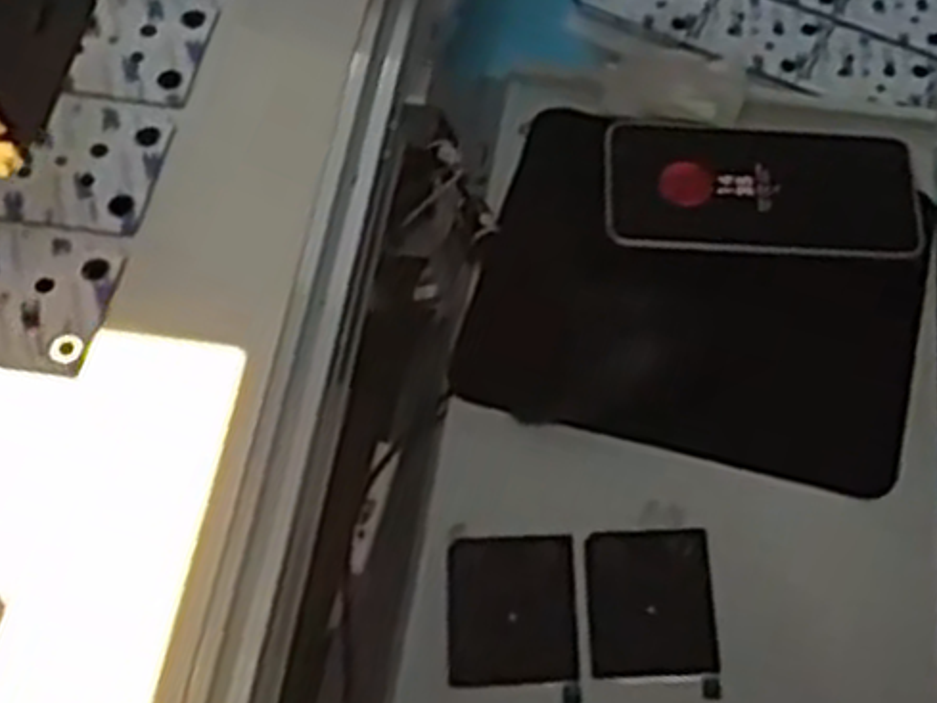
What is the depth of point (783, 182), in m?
0.708
